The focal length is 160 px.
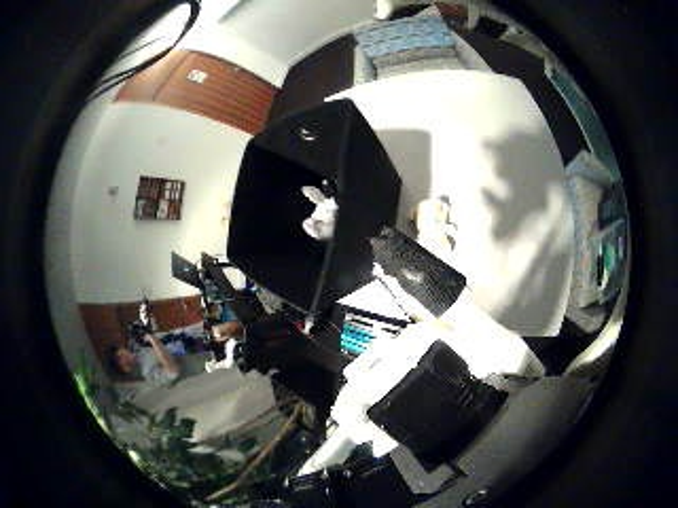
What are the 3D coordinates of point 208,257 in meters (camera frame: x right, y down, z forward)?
(-1.134, 0.062, 1.196)

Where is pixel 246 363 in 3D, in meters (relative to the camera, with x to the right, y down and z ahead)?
(-0.522, 0.664, 0.739)

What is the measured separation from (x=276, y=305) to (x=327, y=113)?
1.44 meters

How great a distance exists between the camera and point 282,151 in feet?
1.14

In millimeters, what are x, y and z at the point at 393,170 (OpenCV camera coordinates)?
(121, -169, 305)

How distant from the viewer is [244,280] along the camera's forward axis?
2.47m

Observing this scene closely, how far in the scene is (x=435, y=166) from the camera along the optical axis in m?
0.34

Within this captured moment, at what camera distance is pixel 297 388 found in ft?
3.58

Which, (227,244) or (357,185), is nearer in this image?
(357,185)

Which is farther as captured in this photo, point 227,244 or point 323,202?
point 323,202

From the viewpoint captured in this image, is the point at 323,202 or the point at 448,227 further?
the point at 323,202

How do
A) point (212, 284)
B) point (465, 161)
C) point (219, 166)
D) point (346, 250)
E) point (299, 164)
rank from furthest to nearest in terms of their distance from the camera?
1. point (219, 166)
2. point (212, 284)
3. point (299, 164)
4. point (465, 161)
5. point (346, 250)

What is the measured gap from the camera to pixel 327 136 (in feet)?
0.89

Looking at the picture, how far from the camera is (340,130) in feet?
0.80

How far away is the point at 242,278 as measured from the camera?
243.8 centimetres

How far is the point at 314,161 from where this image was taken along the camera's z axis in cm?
39.6

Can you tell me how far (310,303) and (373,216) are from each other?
0.17 meters

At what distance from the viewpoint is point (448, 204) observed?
325mm

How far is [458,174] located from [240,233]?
21.31 inches

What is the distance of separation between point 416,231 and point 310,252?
1.041ft

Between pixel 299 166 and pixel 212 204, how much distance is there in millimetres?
2301

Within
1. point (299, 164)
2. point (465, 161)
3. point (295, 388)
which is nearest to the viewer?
point (465, 161)

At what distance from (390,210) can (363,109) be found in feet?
1.39
